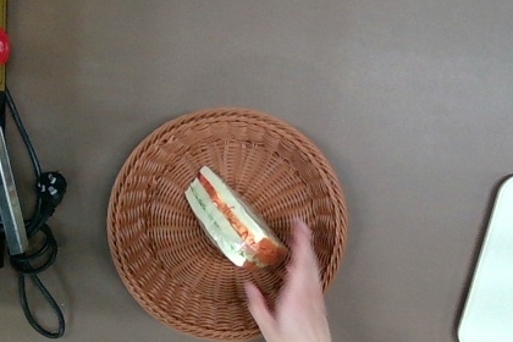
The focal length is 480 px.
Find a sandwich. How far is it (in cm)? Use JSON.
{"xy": [238, 232], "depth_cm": 52.7}
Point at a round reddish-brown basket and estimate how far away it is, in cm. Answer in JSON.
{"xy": [170, 266], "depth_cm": 63.2}
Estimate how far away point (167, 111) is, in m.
0.60
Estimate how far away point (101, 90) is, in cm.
59.7
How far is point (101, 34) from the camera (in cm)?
58.4
